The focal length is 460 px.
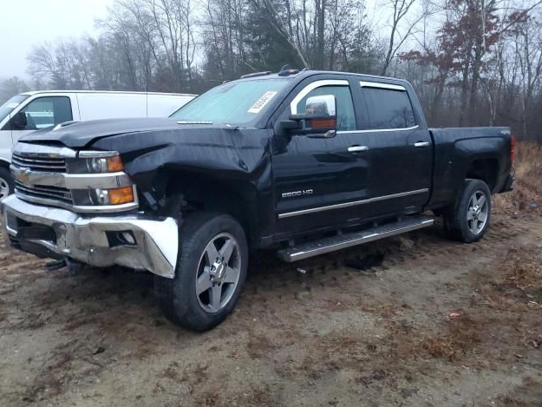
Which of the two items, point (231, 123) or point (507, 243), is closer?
point (231, 123)

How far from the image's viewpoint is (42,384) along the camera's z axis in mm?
2689

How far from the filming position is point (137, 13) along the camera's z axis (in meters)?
33.5

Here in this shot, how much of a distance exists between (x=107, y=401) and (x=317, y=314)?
173cm

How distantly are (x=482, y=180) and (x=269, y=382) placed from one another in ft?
14.9

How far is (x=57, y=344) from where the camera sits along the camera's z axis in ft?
10.2

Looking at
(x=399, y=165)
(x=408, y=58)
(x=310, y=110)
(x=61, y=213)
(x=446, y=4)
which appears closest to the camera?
(x=61, y=213)

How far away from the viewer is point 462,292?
427 cm

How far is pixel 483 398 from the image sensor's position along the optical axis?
2597 mm

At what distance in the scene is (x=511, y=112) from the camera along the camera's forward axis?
20.8 meters

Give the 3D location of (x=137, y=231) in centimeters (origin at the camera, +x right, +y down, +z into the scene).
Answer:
(-81, 17, 281)

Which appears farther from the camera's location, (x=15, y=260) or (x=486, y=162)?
(x=486, y=162)

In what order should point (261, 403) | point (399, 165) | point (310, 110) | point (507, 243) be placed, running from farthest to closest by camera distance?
point (507, 243) > point (399, 165) > point (310, 110) > point (261, 403)

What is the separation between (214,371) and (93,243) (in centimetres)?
109

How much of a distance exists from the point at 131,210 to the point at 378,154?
8.36 ft

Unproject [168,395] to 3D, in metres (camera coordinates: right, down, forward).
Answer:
(-0.58, 1.08, 2.61)

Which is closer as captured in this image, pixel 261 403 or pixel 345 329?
pixel 261 403

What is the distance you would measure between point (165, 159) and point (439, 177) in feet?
11.6

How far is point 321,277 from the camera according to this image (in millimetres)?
4540

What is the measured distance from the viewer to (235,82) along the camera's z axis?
15.4ft

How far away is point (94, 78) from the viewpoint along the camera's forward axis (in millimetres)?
37422

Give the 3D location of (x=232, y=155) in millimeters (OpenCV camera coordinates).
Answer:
(-275, -343, 3326)

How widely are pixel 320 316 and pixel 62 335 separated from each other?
1900mm
